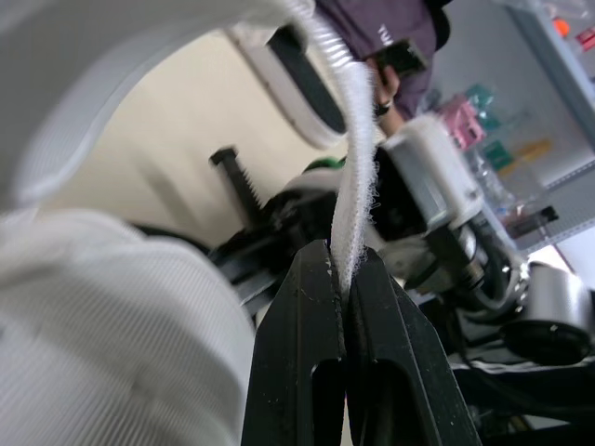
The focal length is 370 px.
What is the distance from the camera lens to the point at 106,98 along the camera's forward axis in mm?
82

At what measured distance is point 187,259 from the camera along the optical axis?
0.358ft

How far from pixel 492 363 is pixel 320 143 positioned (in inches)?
10.24

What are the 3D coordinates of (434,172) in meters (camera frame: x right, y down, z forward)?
(0.052, -0.019, 0.138)

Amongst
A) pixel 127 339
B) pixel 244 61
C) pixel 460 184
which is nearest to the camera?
pixel 127 339

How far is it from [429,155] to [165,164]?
158mm

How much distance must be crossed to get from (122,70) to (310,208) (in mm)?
98

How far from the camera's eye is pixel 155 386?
8.4 cm

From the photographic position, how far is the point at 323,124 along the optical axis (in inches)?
14.26

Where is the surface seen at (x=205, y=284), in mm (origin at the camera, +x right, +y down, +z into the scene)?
(-28, 19, 110)

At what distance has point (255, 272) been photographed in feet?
0.483

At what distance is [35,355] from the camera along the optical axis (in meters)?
0.074

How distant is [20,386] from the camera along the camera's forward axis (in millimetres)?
71

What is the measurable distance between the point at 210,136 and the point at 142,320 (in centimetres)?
20.5

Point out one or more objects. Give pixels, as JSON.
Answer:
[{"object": "strap", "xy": [355, 139]}]

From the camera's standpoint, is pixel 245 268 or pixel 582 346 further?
pixel 582 346

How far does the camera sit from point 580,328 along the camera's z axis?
0.873 feet

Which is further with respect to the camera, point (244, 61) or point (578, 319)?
point (244, 61)
